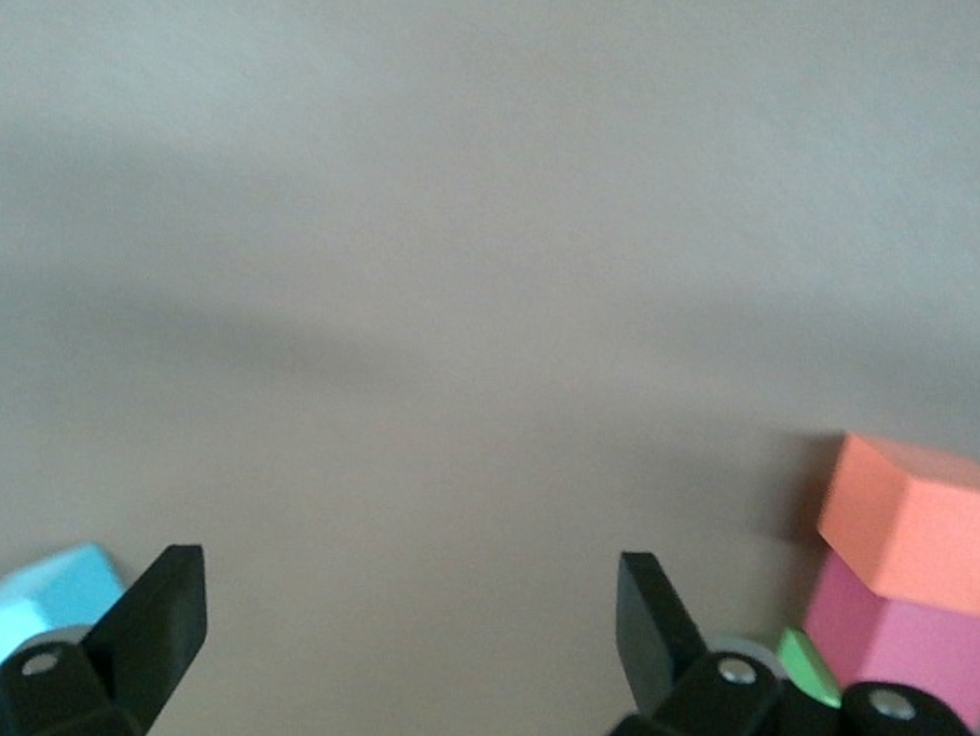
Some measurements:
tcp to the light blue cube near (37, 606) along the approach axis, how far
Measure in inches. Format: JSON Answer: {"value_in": 8}
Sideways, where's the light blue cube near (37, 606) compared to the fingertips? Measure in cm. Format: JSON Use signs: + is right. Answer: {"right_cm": -21}
